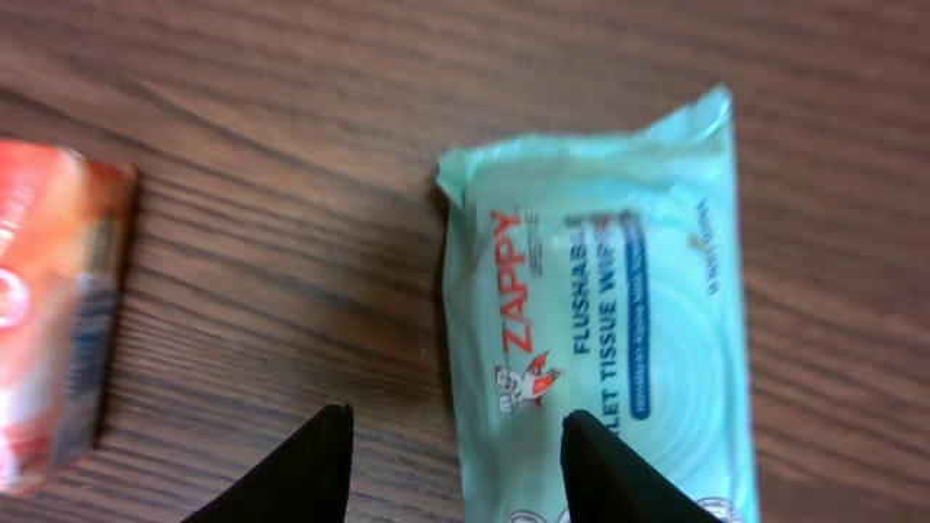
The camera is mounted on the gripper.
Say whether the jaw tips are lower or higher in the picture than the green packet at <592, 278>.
Lower
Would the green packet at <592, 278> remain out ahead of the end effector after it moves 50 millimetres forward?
No
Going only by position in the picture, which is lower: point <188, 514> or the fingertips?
Point <188, 514>
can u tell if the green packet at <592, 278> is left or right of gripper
Right
